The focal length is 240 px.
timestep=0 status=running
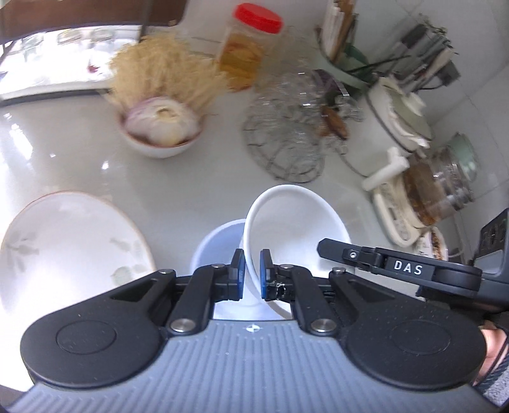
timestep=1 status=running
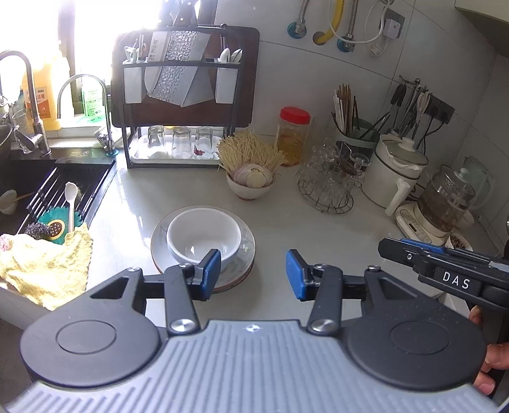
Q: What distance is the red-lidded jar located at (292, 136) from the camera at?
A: 68.4 centimeters
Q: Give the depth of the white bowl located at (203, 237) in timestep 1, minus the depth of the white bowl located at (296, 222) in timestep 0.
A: 21.6 centimeters
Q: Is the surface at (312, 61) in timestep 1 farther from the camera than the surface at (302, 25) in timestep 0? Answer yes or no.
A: yes
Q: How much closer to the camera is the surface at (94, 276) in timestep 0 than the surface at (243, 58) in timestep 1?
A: 26.4 centimeters
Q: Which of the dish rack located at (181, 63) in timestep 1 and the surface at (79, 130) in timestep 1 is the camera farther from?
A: the surface at (79, 130) in timestep 1
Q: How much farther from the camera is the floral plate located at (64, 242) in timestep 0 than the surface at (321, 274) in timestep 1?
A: 10.2 centimeters
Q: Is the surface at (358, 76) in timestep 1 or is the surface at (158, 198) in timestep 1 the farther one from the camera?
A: the surface at (358, 76) in timestep 1
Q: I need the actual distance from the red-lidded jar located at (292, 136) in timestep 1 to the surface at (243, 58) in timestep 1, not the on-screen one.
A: 28.4 centimeters
